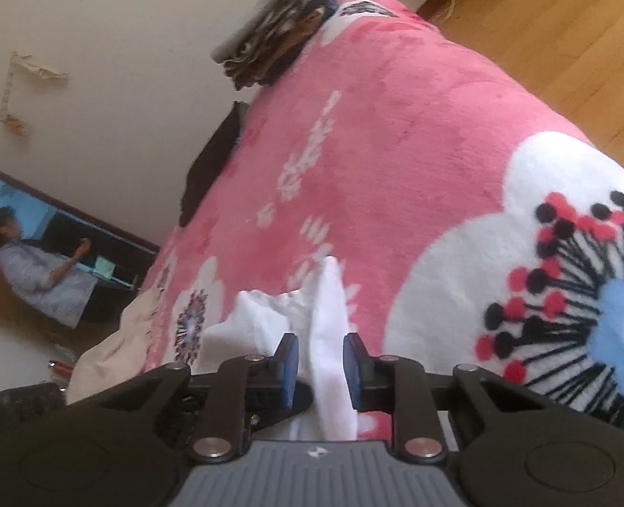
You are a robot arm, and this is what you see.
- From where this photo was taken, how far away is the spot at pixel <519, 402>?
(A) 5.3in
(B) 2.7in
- B
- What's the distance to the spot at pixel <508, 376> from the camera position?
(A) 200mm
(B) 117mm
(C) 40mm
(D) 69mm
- B
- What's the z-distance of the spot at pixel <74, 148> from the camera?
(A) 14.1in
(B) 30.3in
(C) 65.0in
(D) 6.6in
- C
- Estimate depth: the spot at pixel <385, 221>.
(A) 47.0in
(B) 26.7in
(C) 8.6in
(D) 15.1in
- C
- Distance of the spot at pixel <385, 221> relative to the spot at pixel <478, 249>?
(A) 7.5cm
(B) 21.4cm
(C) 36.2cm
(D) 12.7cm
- A
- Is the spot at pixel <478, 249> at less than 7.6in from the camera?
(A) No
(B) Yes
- B
